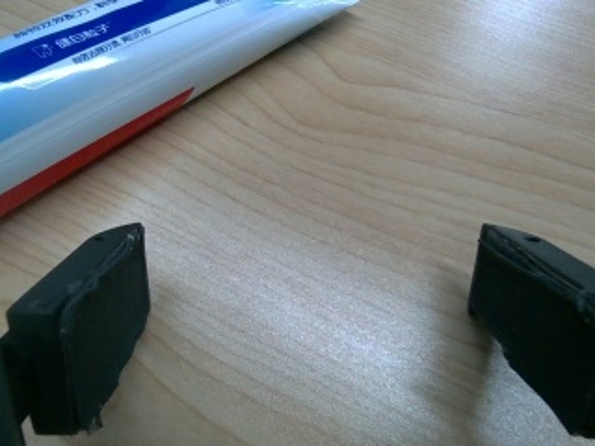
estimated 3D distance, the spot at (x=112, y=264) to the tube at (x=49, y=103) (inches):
2.2
